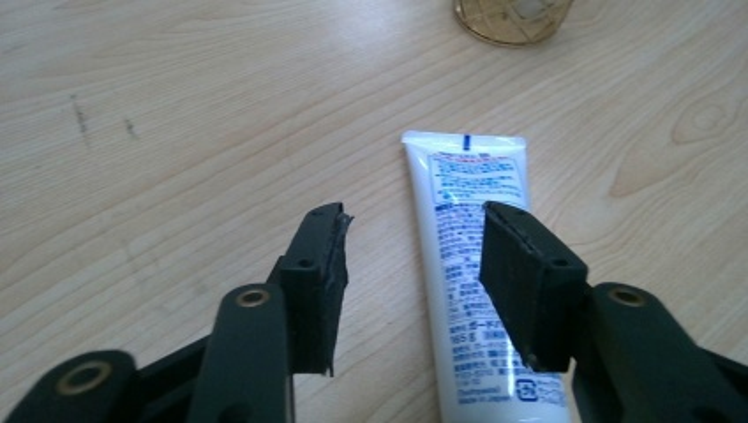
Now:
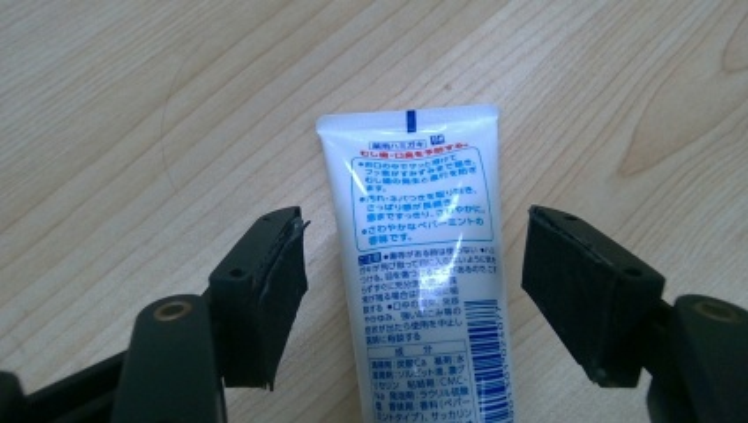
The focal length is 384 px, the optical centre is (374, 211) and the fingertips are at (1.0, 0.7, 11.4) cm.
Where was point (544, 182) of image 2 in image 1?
[557, 194]
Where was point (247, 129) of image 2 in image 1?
[350, 138]
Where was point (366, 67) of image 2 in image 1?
[434, 112]
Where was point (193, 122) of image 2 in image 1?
[311, 130]
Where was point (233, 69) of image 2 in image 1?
[343, 103]
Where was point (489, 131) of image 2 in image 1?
[520, 153]
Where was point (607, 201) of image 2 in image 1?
[604, 211]
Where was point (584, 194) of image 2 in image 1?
[587, 205]
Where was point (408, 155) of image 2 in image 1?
[465, 161]
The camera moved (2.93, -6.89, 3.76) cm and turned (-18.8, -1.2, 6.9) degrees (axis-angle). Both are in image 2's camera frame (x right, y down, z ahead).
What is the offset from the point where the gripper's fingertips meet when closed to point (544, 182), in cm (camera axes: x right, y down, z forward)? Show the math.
Match in image 1: (557, 194)
Lens distortion: small
Corrected for the turn = (557, 194) rotated by (18.8, 1.2, -6.9) degrees = (571, 35)
Parallax in y = 35 − 182 = -147 px
Pixels from centre = 35 − 211 = -176 px
Depth = (focal length × move down − pixels from centre × move ahead) / parallax = (384 × (-6.89) − (-176) × 3.76) / (-147) = (-2645.76 − (-661.76)) / (-147) = -1984 / (-147) = 13.5 cm
Right of the camera = (x − centre x) × depth / focal length = (544 − 374) × 13.5 / 384 = 6.0 cm
Down from the camera = (y − centre y) × depth / focal length = (182 − 211) × 13.5 / 384 = -1.0 cm
Offset = (right, down, depth) − fingertips = (6.0, -1.0, 13.5) − (1.0, 0.7, 11.4) = (5.0, -1.7, 2.1) cm
Would the fingertips close on that exact spot? no
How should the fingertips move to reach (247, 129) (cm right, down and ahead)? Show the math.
Match in image 1: (350, 138)
Lens distortion: small
Corrected for the turn = (350, 138) rotated by (18.8, 1.2, -6.9) degrees = (338, -3)
Parallax in y = -3 − 129 = -132 px
Pixels from centre = -3 − 211 = -214 px
Depth = (focal length × move down − pixels from centre × move ahead) / parallax = (384 × (-6.89) − (-214) × 3.76) / (-132) = (-2645.76 − (-804.64)) / (-132) = -1841.12 / (-132) = 13.9 cm
Right of the camera = (x − centre x) × depth / focal length = (247 − 374) × 13.9 / 384 = -4.6 cm
Down from the camera = (y − centre y) × depth / focal length = (129 − 211) × 13.9 / 384 = -3.0 cm
Offset = (right, down, depth) − fingertips = (-4.6, -3.0, 13.9) − (1.0, 0.7, 11.4) = (-5.6, -3.7, 2.5) cm
Would the fingertips close on that exact spot? no
